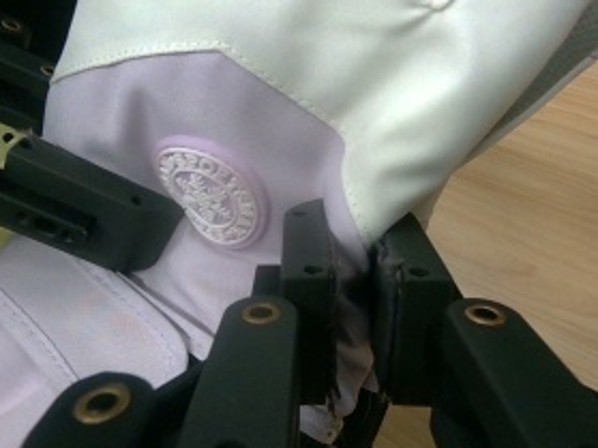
Q: How far away from the viewer does the surface at <519, 54> sit?
A: About 2.9 in.
Q: Quick one: the surface at <69, 73> nearer the lens than the surface at <500, 37>? (yes/no)
A: No.
Q: Tell me if the surface at <410, 256> is beyond 2 in from the camera. (yes/no)
A: Yes.
Q: Distance of the surface at <354, 322> from the lens?
A: About 3.8 in.
